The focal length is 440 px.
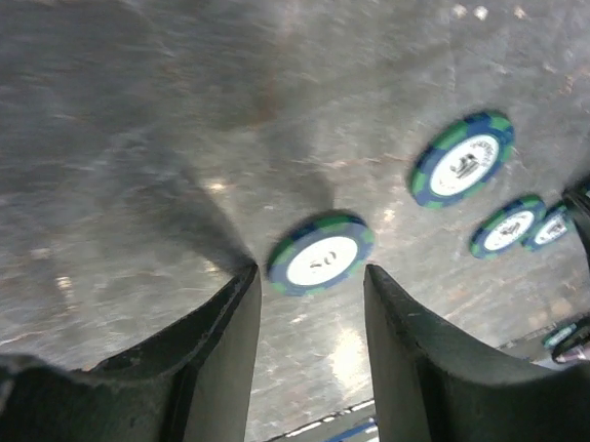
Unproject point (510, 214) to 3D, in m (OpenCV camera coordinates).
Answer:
(0.096, -0.003, 0.192)

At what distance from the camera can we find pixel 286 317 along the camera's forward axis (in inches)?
7.26

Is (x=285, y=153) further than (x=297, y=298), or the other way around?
(x=297, y=298)

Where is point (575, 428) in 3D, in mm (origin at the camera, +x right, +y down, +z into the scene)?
(22, 16, 33)

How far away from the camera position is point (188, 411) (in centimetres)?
6.3

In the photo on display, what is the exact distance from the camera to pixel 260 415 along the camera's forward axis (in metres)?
0.262

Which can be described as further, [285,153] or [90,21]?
[285,153]

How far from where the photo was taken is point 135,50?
3.26 inches

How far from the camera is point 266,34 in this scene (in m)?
0.090

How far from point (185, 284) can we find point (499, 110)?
11.4 centimetres

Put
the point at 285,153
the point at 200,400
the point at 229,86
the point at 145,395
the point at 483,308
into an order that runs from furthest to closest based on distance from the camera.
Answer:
the point at 483,308, the point at 285,153, the point at 229,86, the point at 200,400, the point at 145,395

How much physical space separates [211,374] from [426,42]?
0.090 m

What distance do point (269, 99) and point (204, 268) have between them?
6.0 centimetres

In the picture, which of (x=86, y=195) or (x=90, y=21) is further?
(x=86, y=195)

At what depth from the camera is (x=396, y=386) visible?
0.084 meters

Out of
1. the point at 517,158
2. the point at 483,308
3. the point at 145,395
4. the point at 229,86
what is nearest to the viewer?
the point at 145,395

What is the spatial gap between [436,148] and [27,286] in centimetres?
12.1

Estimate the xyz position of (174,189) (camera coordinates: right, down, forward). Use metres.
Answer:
(-0.029, -0.008, 0.111)

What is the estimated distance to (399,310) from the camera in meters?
0.098

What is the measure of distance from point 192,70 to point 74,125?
0.026 m

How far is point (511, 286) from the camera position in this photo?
276 millimetres

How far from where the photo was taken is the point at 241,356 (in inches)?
4.21

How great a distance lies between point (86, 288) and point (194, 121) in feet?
0.195
